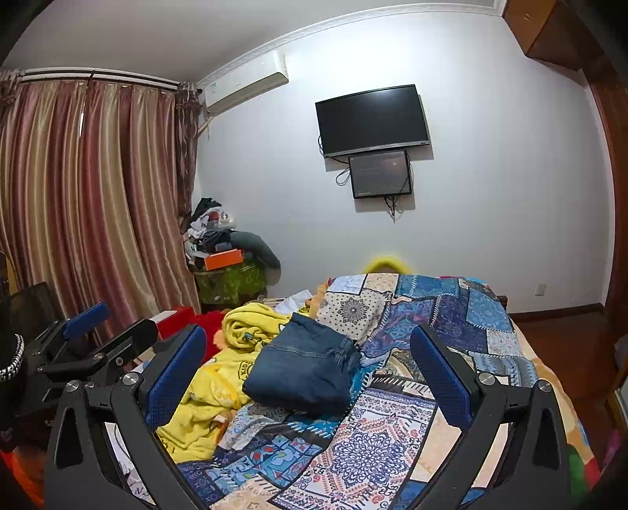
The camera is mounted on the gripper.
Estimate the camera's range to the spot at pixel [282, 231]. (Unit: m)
Around 1.913 m.
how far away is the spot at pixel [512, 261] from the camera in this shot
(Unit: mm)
About 1223 mm.
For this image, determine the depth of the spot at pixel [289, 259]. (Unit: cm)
Close to 194.9 cm.
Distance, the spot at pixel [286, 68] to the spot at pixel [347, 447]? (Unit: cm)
~223.8 cm
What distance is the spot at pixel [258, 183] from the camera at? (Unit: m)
It's roughly 1.895 m from the lens.
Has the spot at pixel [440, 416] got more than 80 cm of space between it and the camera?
nope
